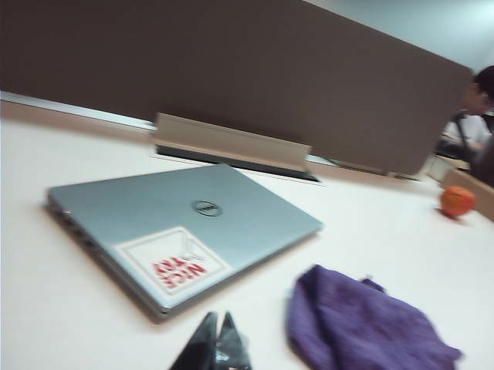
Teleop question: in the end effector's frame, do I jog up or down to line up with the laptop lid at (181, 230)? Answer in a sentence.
In the end effector's frame, pointing straight at the laptop lid at (181, 230) requires the gripper to move down.
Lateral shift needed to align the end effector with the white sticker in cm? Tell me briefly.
Just about 7.8 centimetres to the left.
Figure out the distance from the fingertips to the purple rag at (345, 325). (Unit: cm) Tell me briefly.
29.4 centimetres from the fingertips.
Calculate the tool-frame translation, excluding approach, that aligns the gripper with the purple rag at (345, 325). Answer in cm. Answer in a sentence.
In the gripper frame, pointing the fingers straight at the purple rag at (345, 325) calls for a shift of 9.9 centimetres to the right and 21.3 centimetres down.
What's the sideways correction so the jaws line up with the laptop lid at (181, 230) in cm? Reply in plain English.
Roughly 8.0 centimetres to the left for the laptop lid at (181, 230).
